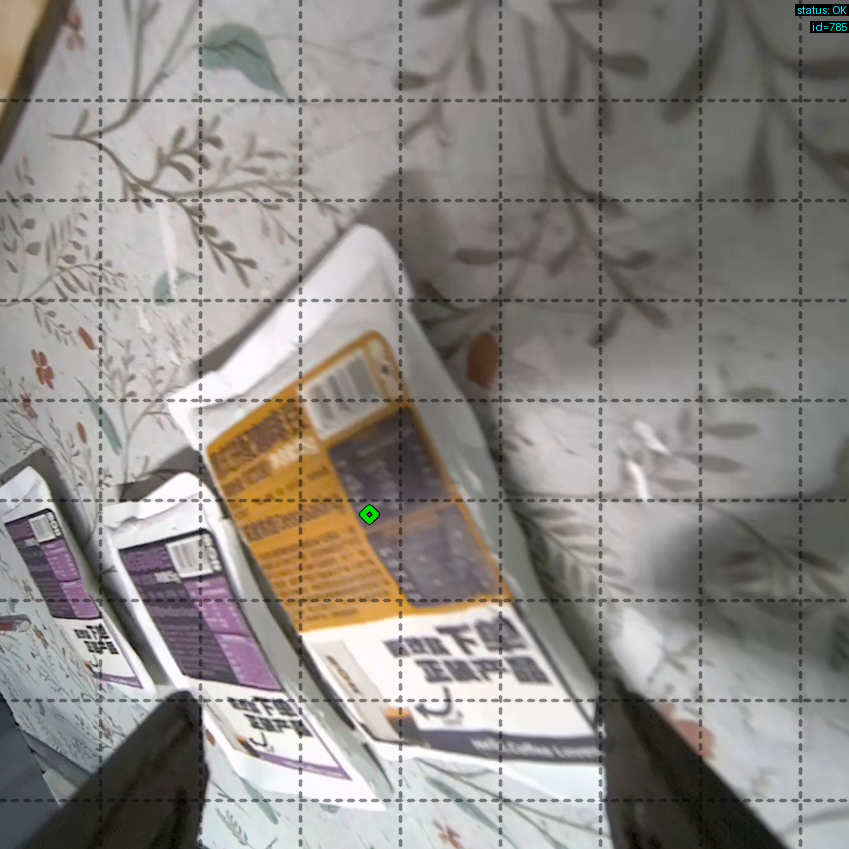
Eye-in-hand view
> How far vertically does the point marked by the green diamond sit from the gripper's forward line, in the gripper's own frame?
up: 0.5 inches
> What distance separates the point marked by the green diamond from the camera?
~4.9 inches
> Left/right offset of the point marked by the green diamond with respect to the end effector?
left: 0.4 inches
